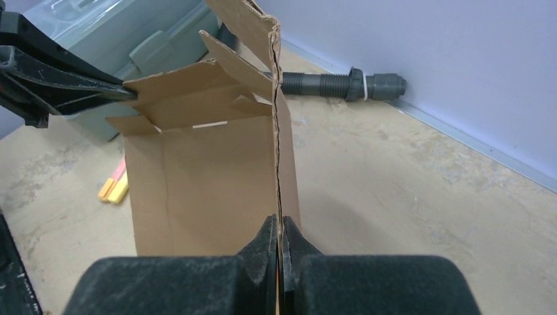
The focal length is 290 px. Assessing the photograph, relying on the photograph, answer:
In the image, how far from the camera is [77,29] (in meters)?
0.503

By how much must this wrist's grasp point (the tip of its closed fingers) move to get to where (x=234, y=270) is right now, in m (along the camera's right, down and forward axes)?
(-0.004, -0.013, -0.114)

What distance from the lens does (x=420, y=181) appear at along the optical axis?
487 mm

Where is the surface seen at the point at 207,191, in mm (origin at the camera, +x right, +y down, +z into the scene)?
(-102, 41, 381)

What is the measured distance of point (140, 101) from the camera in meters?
0.347

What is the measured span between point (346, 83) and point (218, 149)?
1.007ft

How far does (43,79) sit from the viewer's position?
0.815ft

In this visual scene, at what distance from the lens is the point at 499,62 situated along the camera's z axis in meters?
0.412

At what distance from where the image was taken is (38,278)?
0.503 meters

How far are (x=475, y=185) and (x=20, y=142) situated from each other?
99.0 cm

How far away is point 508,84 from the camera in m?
0.424

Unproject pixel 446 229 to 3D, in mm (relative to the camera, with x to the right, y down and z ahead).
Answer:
(253, 106, 442)

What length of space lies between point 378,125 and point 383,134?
0.99 inches

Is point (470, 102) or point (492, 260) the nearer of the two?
point (492, 260)

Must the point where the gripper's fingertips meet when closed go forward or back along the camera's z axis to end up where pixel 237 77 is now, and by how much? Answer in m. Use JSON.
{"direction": "forward", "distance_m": 0.168}

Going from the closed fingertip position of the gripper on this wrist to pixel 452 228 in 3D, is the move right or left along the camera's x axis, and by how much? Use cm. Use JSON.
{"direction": "right", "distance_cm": 26.5}

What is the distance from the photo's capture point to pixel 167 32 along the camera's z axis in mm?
620

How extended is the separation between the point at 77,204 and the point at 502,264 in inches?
29.58

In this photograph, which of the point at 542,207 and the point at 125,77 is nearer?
the point at 542,207

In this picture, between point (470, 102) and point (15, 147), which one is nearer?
point (470, 102)

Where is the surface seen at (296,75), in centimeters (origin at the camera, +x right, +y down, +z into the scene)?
(2.6, -18.0, 59.4)

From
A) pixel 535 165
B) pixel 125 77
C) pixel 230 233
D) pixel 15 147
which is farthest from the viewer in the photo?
pixel 15 147

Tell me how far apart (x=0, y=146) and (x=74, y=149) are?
0.716 ft

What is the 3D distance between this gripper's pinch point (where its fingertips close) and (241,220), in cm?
24.0

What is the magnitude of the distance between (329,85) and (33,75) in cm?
45.7

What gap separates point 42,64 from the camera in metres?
0.250

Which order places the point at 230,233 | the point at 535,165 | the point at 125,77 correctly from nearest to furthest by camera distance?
the point at 230,233
the point at 535,165
the point at 125,77
